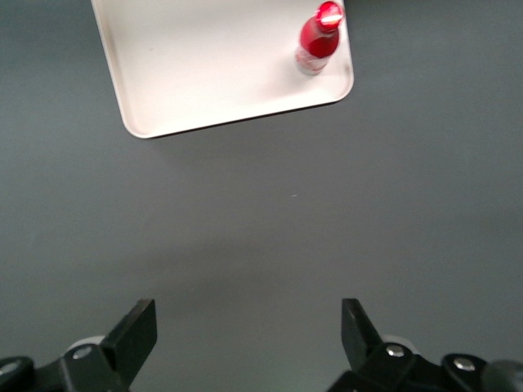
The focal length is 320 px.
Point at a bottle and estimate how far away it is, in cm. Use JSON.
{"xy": [320, 34], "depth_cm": 35.4}
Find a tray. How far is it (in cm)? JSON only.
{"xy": [194, 64], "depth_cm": 50.6}
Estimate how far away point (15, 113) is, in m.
0.523
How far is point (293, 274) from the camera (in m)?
0.575
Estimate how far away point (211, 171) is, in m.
0.540
